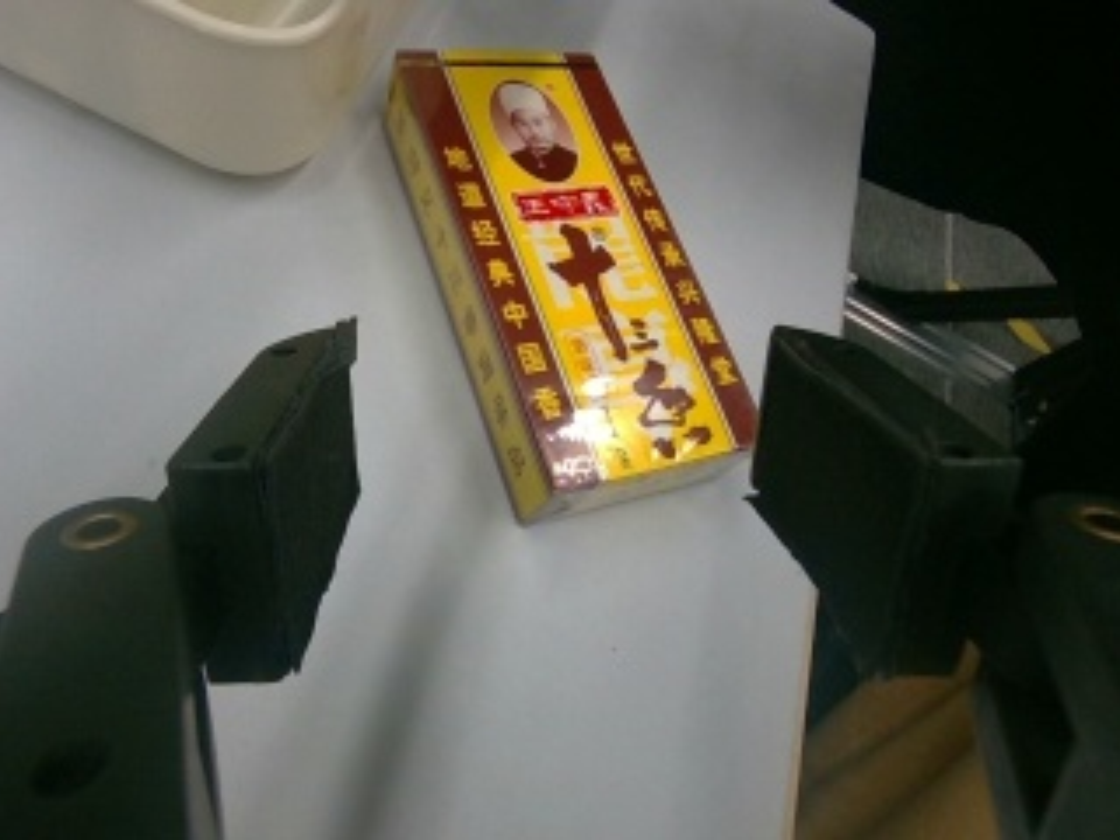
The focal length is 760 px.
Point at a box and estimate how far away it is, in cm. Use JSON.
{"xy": [610, 390], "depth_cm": 16.8}
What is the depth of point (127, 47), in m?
0.148
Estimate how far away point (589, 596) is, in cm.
17.2
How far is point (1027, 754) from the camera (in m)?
0.066
